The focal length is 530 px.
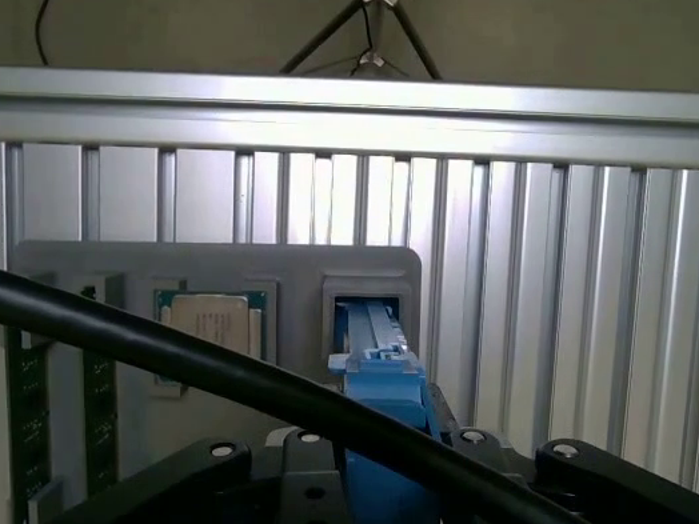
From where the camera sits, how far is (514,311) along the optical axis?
27.2 centimetres

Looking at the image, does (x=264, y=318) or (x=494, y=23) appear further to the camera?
(x=494, y=23)

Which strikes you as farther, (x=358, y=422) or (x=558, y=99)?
(x=558, y=99)

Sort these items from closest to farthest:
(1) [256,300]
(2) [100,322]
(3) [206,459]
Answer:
(2) [100,322] < (3) [206,459] < (1) [256,300]

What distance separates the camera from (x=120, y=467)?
0.878 feet

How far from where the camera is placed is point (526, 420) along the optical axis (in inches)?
10.88

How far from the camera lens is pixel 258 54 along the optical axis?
41.95 inches

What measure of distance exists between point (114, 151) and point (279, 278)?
10.6cm

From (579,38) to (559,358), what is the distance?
1044 millimetres

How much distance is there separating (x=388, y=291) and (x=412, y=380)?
10.6 cm

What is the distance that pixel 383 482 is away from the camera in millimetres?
108

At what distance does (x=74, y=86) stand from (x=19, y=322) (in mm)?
233

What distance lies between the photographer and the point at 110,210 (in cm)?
26.4

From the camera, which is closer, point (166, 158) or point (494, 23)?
point (166, 158)

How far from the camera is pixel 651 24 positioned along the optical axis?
1104mm

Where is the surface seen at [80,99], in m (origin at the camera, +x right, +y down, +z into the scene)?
(-0.136, -0.082, 0.261)

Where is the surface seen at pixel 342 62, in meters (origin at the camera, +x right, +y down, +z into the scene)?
(-0.014, -0.382, 1.000)

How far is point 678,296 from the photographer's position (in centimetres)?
27.4

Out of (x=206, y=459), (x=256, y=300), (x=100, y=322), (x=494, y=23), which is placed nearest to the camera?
(x=100, y=322)

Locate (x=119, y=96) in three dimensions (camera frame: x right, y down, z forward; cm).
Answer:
(-11.5, -8.3, 26.0)

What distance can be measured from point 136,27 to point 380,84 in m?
0.997

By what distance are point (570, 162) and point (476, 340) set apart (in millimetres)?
103

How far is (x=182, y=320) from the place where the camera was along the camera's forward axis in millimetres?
248
